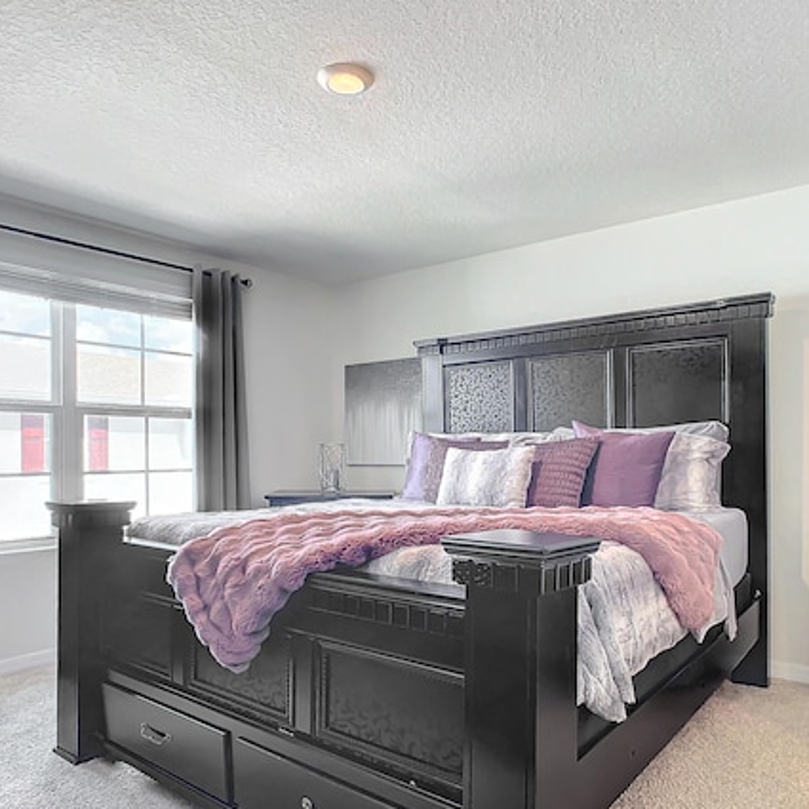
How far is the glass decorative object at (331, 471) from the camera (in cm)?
516.4
